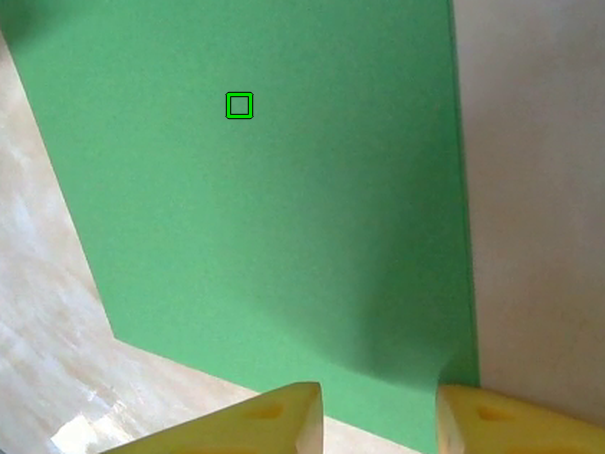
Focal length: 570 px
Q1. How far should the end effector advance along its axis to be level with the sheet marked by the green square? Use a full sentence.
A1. The along-axis distance from the fingertips to the sheet marked by the green square works out to 1.5 cm.

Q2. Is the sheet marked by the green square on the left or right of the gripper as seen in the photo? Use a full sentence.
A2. To center on the sheet marked by the green square, the arm must translate left.

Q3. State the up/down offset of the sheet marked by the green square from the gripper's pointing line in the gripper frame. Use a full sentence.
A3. The gripper's vertical error to the sheet marked by the green square, expressed in its own frame, is 4.8 cm up.

